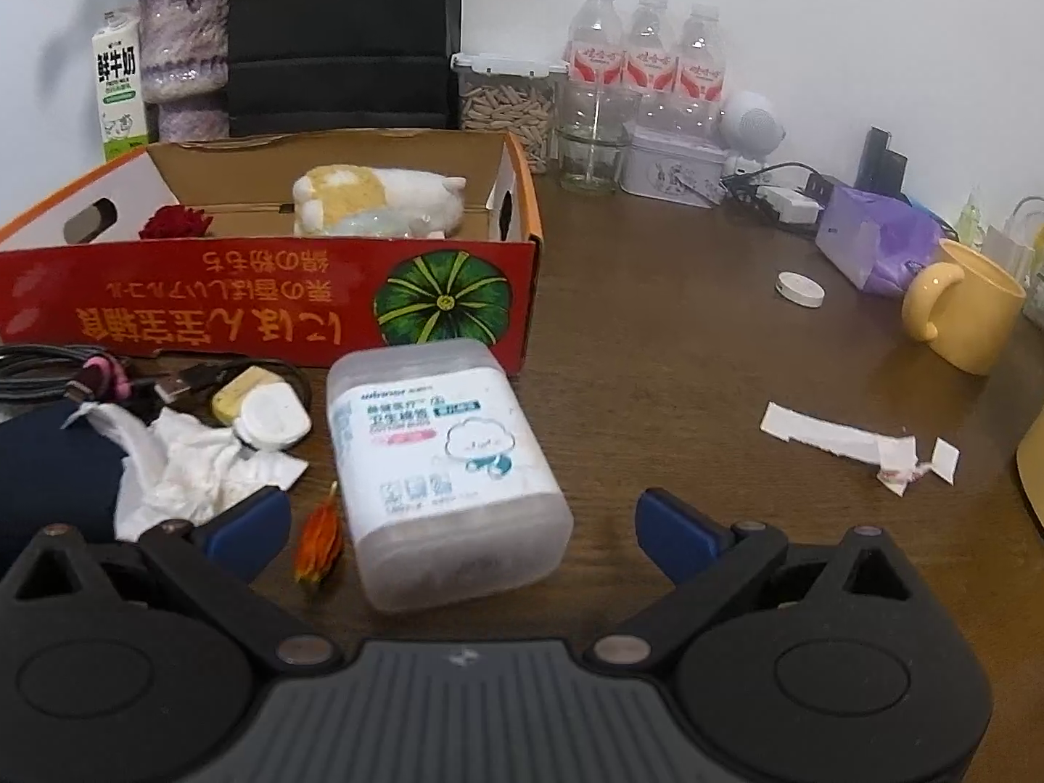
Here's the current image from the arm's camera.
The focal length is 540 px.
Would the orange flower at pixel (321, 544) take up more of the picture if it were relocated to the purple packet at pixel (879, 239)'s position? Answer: No.
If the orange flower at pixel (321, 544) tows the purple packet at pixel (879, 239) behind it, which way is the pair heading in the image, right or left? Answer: Left.
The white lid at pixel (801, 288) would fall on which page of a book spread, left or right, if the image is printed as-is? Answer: Right.
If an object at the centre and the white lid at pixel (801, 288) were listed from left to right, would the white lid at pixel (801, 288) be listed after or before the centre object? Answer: After.
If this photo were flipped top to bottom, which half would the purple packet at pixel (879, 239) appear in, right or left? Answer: Right.
